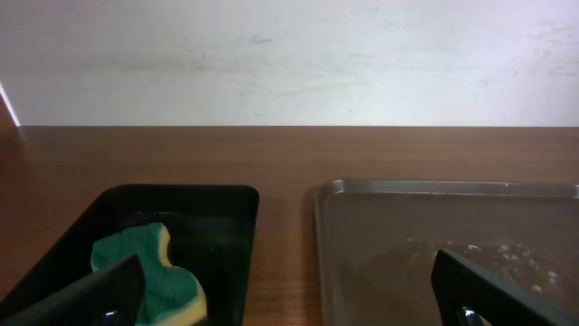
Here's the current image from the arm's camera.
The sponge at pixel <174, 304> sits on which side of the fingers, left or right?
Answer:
left
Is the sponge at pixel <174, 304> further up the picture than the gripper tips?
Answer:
no
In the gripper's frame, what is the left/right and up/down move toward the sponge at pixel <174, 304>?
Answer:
left 92 mm, down 130 mm
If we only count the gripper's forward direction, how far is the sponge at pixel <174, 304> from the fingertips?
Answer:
88 mm
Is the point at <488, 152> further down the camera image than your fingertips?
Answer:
no
